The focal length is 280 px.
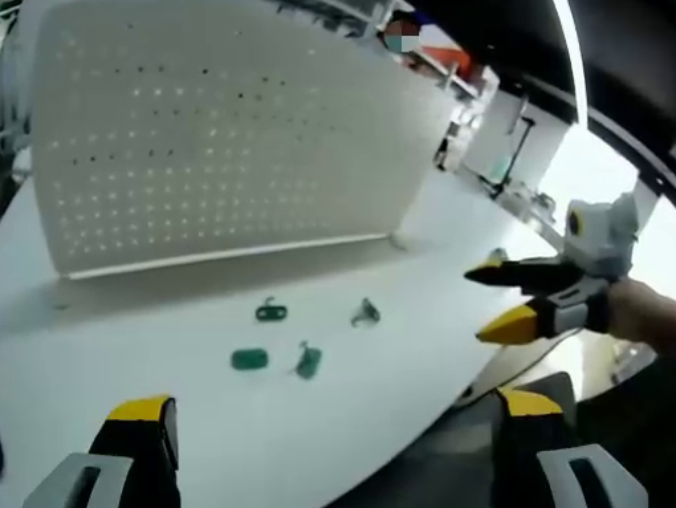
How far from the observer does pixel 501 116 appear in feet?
13.493

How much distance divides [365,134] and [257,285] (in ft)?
0.995

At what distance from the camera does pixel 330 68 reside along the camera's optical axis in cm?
33.1

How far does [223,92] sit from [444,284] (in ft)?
1.849

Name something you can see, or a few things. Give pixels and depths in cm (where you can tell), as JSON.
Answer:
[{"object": "pegboard", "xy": [208, 127], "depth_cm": 29.6}, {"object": "white desk", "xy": [102, 340], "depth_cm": 24.1}, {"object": "long light strip", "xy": [565, 19]}]

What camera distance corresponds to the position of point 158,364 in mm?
256

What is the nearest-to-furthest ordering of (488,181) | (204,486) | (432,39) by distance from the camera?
(204,486), (488,181), (432,39)

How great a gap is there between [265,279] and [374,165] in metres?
0.285

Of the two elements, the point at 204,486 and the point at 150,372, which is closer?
the point at 204,486

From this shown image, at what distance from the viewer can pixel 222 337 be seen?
1.051 feet

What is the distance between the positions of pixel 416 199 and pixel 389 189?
1.664ft

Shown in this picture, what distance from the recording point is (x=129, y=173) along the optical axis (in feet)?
0.867

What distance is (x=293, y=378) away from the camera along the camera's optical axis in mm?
311

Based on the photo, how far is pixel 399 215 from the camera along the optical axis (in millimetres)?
669

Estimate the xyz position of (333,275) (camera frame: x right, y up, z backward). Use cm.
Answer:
(-0.8, -3.7, -49.8)

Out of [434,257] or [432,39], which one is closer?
[434,257]

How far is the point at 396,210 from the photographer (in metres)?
0.651

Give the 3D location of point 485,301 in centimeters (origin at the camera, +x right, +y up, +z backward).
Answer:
(35.7, -11.2, -60.8)
